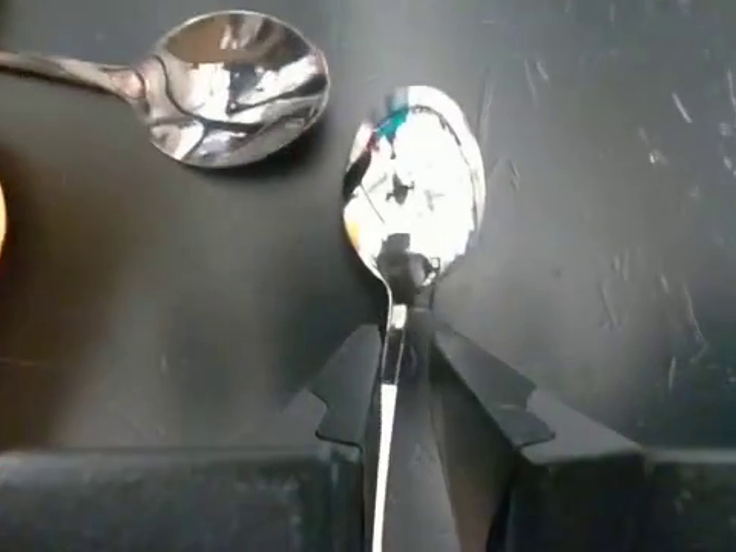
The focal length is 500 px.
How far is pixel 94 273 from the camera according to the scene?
0.129 meters

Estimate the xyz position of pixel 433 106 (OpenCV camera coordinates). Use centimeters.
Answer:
(1.7, -4.4, 13.0)

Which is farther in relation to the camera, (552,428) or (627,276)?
(627,276)

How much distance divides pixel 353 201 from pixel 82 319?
7.9 centimetres

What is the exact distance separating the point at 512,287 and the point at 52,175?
126mm

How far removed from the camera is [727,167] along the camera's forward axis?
0.138 m

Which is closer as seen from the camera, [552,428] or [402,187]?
[552,428]

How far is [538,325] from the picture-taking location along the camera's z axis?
0.136 metres

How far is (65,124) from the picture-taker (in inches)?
5.05

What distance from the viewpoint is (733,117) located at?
13.8 centimetres

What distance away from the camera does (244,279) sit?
5.17 inches

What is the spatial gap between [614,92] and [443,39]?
1.90 inches

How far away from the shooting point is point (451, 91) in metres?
0.134

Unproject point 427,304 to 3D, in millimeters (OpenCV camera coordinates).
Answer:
(15, 7, 133)

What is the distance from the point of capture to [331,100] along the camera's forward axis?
0.433 feet

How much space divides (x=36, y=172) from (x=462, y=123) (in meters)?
0.114

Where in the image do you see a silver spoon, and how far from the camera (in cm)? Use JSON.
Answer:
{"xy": [414, 177], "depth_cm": 12.4}
